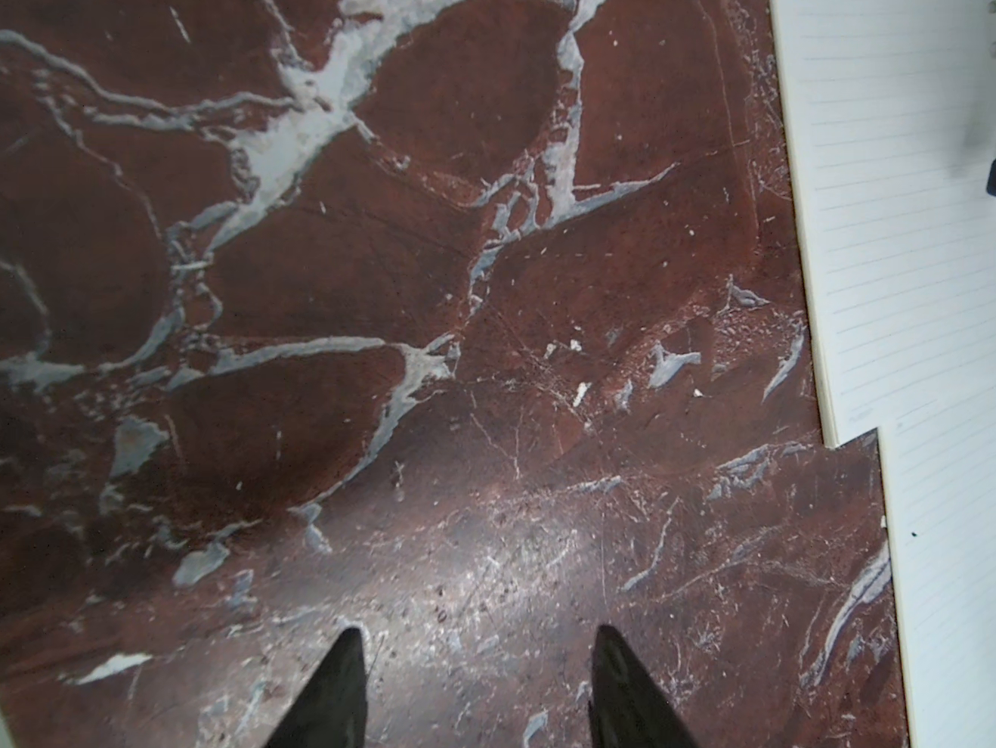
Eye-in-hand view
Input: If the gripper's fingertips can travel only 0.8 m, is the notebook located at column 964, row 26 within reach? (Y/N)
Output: Y
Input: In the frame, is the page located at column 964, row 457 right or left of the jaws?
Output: right
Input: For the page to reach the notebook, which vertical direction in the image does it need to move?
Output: up
